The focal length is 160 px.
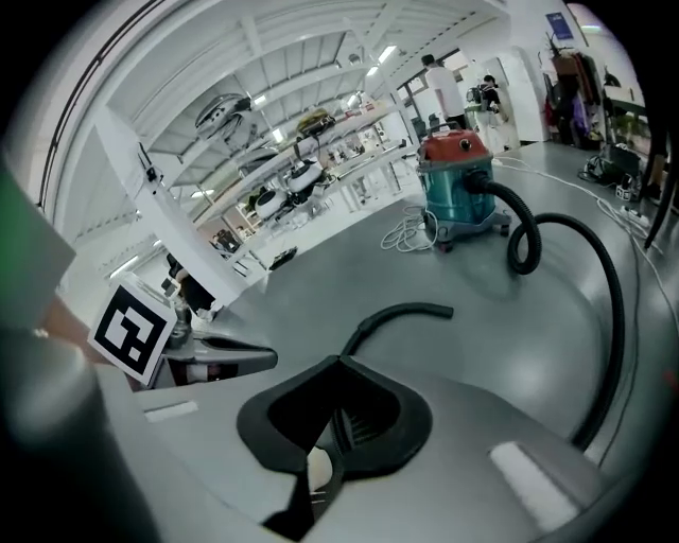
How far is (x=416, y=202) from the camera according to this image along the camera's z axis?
42.63 inches

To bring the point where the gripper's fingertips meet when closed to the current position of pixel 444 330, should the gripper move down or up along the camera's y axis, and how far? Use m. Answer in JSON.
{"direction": "down", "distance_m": 0.104}

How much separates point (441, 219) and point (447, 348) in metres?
0.512

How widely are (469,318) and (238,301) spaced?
155.4 cm

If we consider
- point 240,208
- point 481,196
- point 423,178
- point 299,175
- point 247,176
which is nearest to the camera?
point 481,196

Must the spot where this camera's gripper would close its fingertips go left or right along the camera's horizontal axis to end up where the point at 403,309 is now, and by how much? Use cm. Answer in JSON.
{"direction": "right", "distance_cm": 21.0}

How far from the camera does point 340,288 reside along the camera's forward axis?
761 millimetres

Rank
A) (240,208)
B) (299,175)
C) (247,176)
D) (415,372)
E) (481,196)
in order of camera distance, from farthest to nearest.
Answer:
(240,208)
(299,175)
(247,176)
(481,196)
(415,372)

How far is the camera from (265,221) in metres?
1.211

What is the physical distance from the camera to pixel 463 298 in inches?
16.88

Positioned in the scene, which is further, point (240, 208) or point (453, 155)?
point (240, 208)

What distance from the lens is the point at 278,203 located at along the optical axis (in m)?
1.160

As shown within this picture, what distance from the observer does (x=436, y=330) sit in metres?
0.408

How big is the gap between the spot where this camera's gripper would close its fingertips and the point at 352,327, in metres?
0.481

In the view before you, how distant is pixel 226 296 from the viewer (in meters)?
1.290

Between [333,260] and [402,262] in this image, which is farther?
[333,260]

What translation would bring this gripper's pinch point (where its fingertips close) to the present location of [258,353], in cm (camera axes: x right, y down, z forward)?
(-8.7, 3.8, 5.7)

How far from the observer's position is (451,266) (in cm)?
53.8

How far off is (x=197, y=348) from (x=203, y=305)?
73.47 inches

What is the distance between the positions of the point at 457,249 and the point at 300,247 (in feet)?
5.490

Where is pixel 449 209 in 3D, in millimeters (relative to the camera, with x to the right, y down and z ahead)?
(434, -260, 536)

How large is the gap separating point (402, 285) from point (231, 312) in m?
1.321

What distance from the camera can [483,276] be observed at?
43.8 cm

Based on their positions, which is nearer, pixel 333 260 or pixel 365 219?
pixel 333 260

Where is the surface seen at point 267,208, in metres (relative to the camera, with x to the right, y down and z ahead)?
(-0.561, -0.526, 1.147)

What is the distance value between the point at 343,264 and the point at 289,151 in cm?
89.9

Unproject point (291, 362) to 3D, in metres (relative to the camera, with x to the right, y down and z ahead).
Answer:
(-0.187, 0.338, 0.566)
